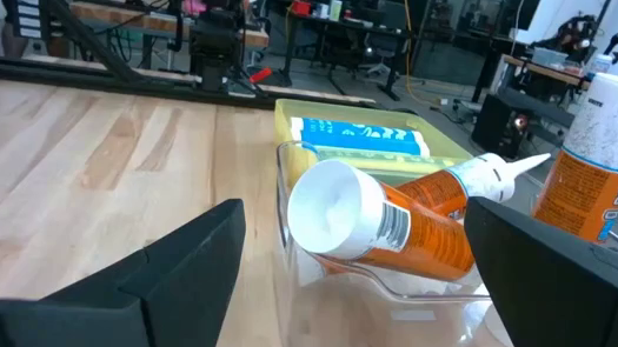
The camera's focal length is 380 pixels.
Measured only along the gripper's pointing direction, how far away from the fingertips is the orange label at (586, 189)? That'd be 12.9 cm.
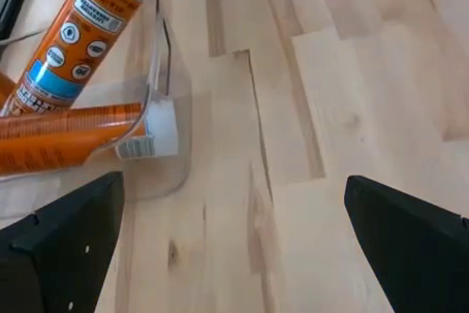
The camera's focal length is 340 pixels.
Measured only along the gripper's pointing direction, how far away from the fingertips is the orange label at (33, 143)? That'd be 13.9 cm.
